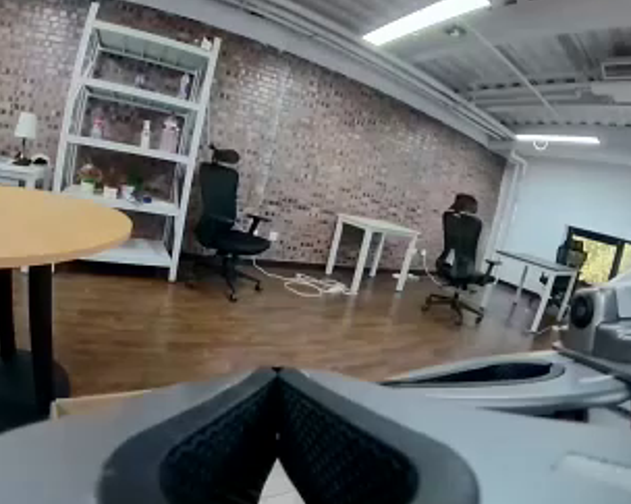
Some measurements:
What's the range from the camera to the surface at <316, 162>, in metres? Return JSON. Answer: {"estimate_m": 3.352}
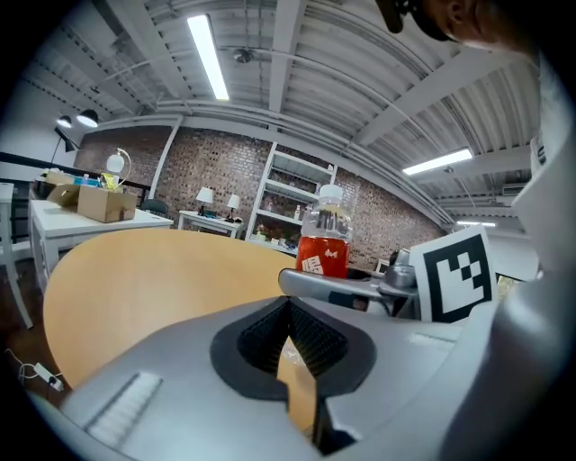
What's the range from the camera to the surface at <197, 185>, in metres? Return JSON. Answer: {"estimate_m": 2.119}
